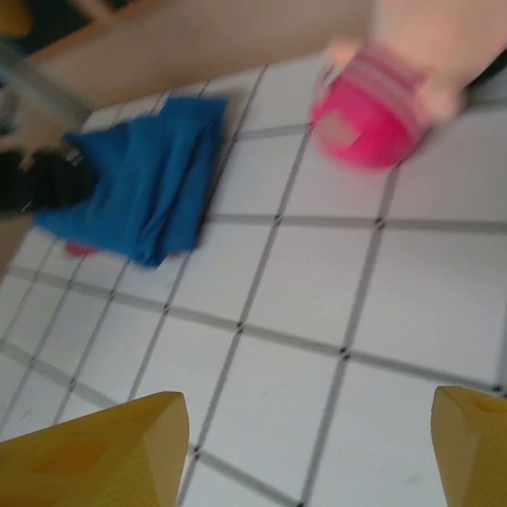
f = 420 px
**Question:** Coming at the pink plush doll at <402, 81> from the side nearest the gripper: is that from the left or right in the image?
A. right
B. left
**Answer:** B

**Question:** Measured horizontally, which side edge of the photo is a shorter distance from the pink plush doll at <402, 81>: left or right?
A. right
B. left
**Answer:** A

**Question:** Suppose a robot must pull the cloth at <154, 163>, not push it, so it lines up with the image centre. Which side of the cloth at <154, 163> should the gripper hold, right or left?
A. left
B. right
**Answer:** B

